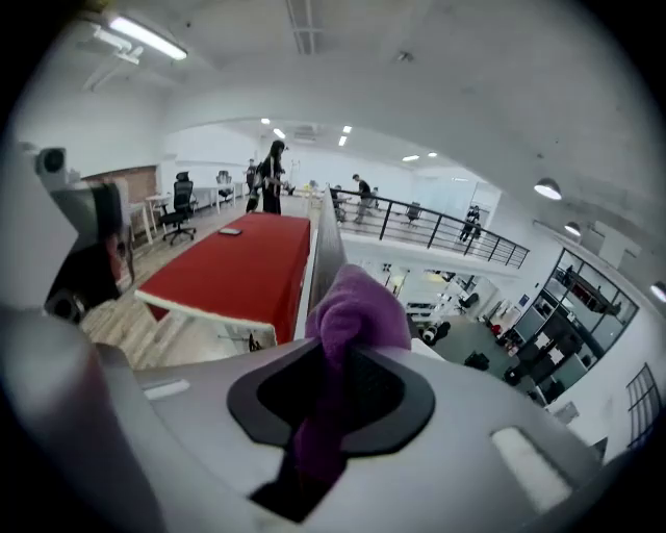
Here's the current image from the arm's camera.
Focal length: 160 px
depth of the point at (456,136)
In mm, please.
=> Its depth is about 2014 millimeters.
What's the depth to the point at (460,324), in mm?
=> About 4971 millimeters from the camera.
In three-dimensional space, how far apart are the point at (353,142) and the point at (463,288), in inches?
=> Around 343.3 inches, point to point.
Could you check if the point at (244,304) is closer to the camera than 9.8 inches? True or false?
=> False
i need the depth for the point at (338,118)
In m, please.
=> Close to 1.998 meters.
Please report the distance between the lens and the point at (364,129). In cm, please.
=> Estimated at 215.9 centimeters.
